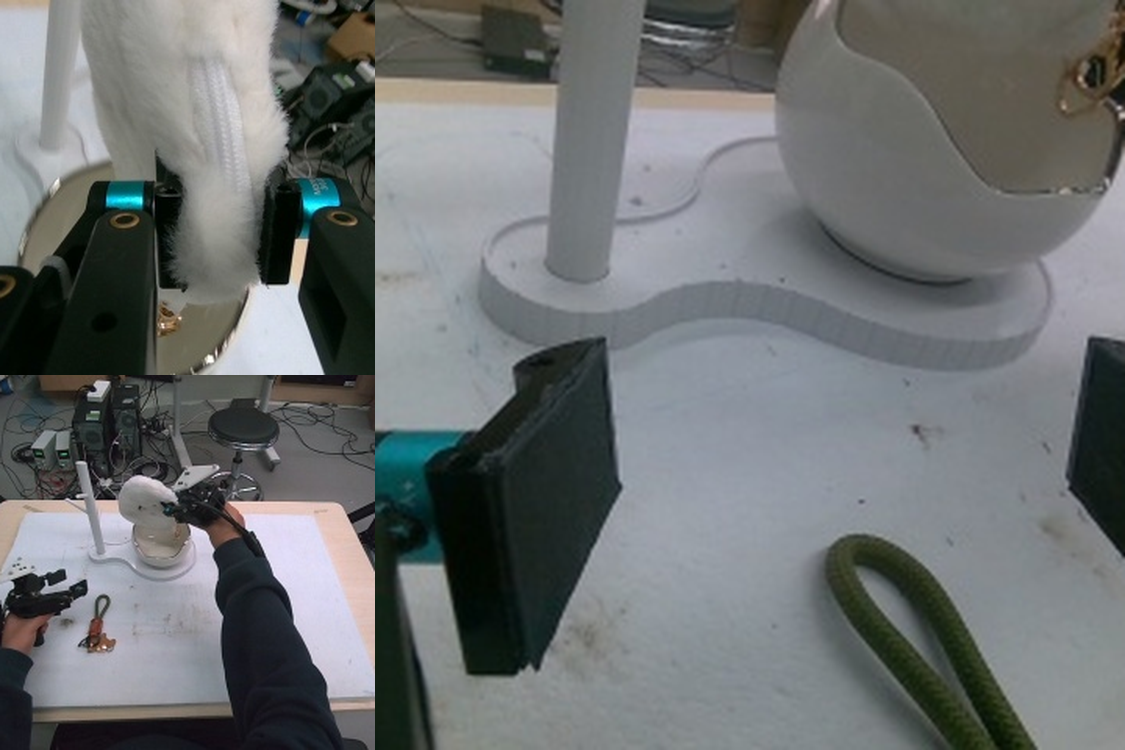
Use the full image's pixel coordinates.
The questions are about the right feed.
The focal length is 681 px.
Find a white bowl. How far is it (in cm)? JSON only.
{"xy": [932, 188], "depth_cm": 22.7}
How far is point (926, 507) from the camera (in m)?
0.20
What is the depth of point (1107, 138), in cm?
26.9
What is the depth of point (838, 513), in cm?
19.3
